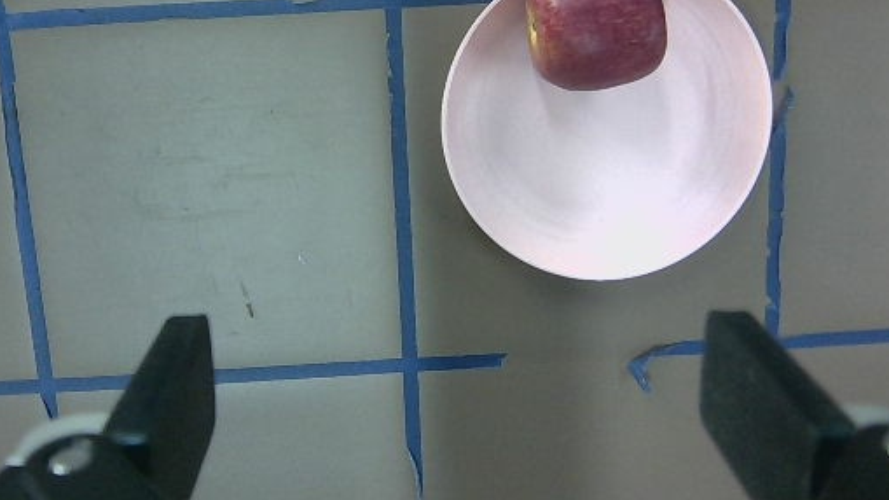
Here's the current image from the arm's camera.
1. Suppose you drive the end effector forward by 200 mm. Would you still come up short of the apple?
yes
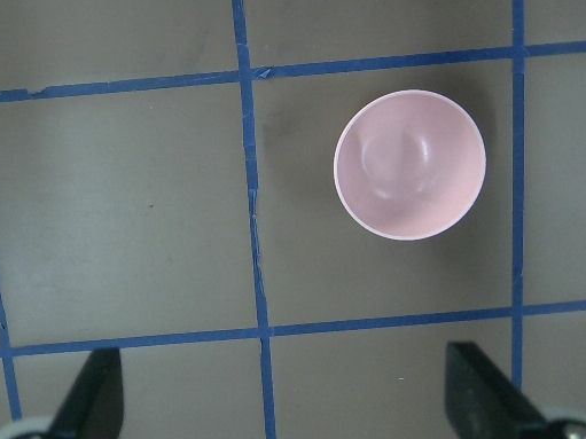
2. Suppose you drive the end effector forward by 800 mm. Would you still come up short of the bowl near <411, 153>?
no
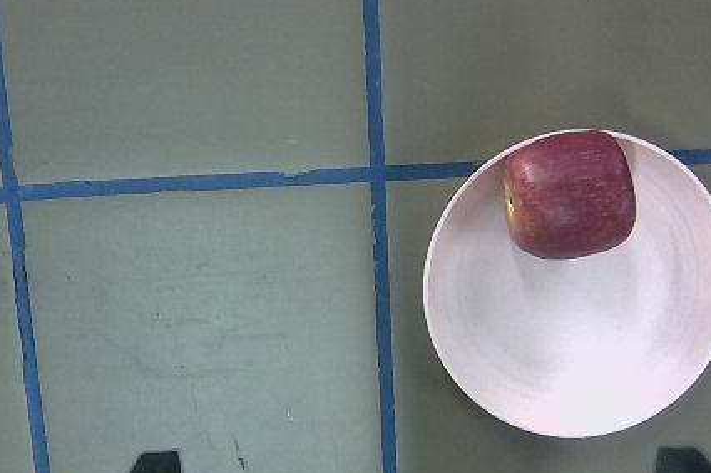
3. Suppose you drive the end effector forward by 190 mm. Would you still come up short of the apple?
yes
